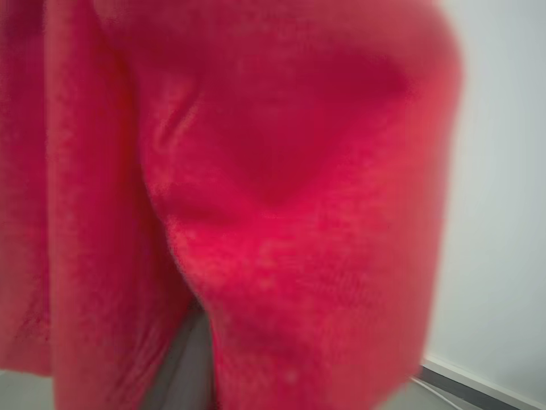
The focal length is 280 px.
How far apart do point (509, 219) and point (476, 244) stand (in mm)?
60

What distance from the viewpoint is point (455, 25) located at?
16.30 inches

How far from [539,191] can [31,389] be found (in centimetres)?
104.6

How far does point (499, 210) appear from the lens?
458 mm

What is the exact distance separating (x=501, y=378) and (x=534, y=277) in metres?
0.229

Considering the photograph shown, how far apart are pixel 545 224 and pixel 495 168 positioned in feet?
0.351

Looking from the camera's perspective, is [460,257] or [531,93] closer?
[531,93]

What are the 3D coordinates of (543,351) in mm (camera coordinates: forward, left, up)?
(482, -456, -245)

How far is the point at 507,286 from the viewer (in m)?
0.483

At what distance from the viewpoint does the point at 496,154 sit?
44.0 centimetres

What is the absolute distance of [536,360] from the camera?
1.617 feet

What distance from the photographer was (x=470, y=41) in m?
0.414

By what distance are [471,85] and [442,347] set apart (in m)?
0.484

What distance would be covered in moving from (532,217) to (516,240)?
0.138 feet

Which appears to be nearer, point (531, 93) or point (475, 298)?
point (531, 93)

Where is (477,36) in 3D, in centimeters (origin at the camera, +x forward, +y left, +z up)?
(40.8, -27.0, 22.3)

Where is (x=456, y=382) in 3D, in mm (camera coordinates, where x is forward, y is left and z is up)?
(579, -377, -365)

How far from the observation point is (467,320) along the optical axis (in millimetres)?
537

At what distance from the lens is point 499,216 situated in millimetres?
462

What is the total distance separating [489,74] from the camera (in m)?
0.415
